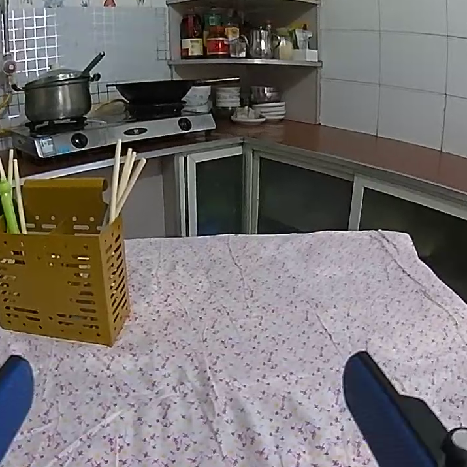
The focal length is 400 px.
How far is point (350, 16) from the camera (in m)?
1.551
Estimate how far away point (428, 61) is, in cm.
133.0
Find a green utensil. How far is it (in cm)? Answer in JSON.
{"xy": [7, 209], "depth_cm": 45.1}
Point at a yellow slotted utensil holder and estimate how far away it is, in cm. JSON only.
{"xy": [56, 284], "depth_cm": 41.6}
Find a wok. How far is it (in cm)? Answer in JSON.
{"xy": [153, 91], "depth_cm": 147.2}
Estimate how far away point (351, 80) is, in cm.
167.4
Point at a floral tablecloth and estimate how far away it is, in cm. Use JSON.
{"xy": [218, 433], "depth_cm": 31.7}
